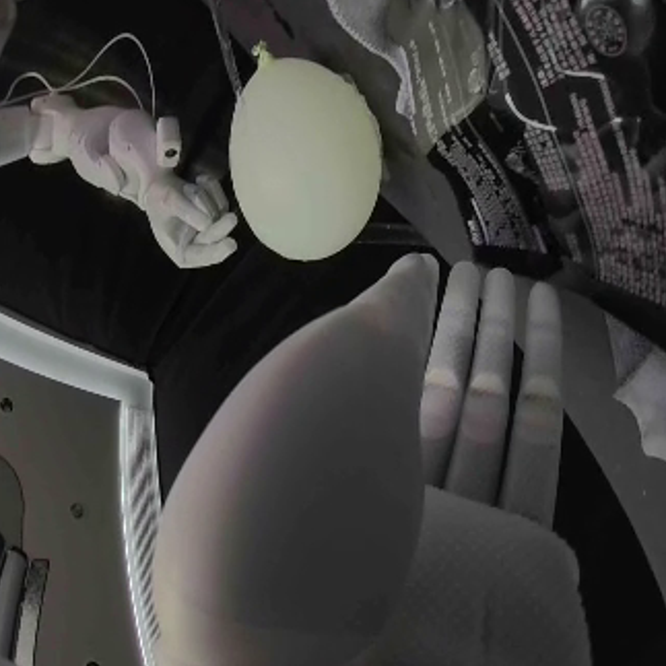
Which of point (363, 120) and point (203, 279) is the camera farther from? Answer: Point (203, 279)
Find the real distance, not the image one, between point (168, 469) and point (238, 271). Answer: 95.8 cm
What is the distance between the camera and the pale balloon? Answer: 22.0 cm
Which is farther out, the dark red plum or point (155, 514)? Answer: Not found
